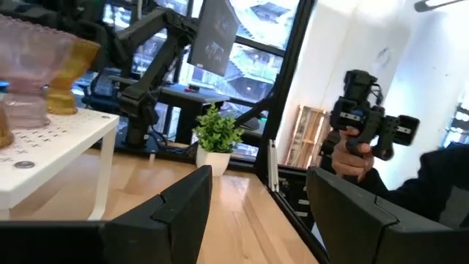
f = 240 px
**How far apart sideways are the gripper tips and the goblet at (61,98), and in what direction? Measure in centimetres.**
22.1 cm left

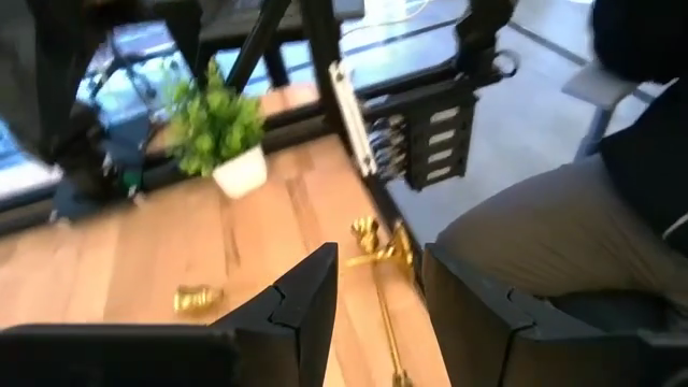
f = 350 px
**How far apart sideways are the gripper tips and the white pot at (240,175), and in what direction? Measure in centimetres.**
15.0 cm left

